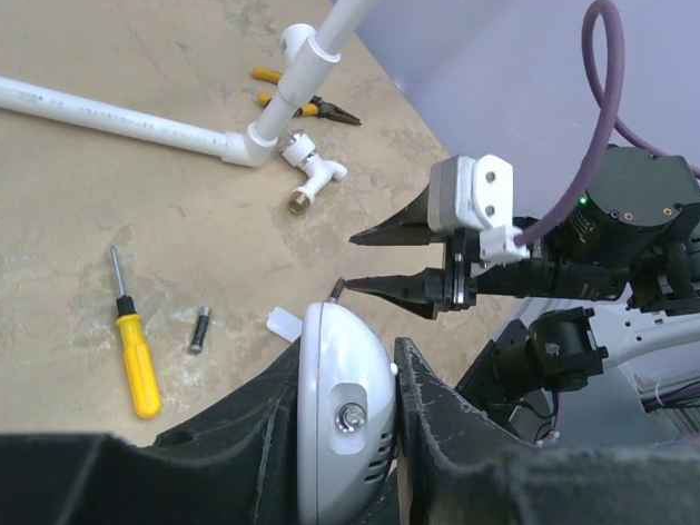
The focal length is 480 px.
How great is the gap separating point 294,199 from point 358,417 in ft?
1.54

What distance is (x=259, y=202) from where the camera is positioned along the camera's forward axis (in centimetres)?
53.9

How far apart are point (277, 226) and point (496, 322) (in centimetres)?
34.3

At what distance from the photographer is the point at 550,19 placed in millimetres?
682

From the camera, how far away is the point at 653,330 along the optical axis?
1.564 feet

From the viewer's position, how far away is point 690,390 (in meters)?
0.73

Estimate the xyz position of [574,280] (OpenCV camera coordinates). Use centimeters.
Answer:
(15.3, 1.2, 31.5)

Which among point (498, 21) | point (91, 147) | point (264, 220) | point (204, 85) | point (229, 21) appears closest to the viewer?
point (91, 147)

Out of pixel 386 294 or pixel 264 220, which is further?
pixel 264 220

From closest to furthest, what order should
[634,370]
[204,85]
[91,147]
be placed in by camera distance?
[91,147], [204,85], [634,370]

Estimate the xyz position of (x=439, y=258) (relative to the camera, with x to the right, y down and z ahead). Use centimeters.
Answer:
(12.6, -0.5, 66.7)

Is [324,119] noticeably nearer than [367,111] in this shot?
Yes

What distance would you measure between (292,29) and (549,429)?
56.5 cm

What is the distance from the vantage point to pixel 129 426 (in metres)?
0.37

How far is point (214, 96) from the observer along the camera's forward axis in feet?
1.89

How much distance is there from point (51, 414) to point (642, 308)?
42.9 centimetres

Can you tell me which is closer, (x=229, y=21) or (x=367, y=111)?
(x=229, y=21)

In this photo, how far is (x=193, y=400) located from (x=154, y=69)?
14.49 inches

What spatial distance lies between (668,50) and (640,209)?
1.697 feet

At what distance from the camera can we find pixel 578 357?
19.67 inches

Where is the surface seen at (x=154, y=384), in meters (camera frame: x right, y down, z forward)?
(-0.151, 0.095, 0.381)

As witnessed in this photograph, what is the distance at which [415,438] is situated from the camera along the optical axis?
0.266ft

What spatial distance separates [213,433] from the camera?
76 millimetres
